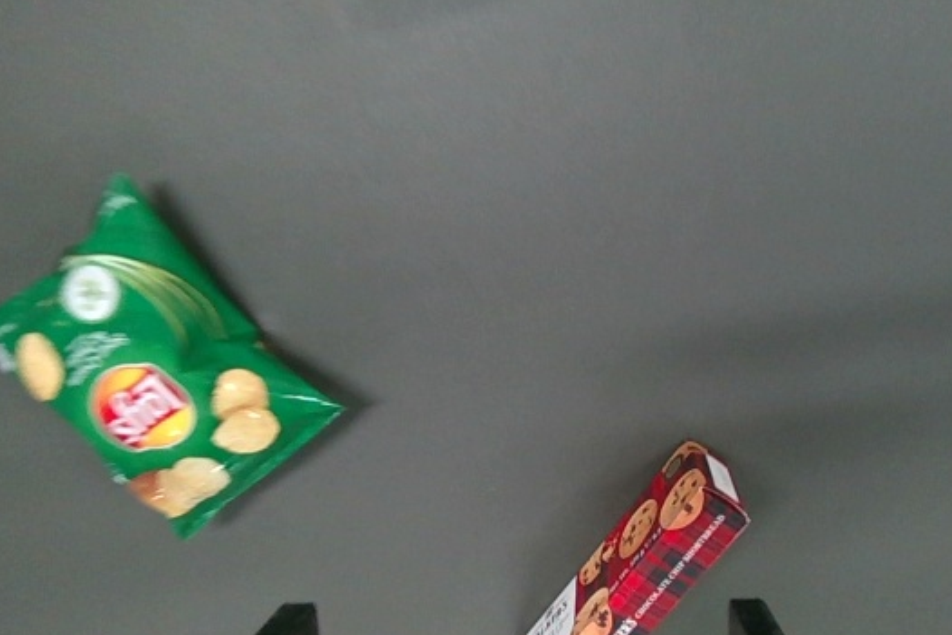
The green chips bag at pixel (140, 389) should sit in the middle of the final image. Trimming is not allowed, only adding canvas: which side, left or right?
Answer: Left
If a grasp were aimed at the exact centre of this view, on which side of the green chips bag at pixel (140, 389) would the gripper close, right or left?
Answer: Right
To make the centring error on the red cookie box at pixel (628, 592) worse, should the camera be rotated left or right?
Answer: Left
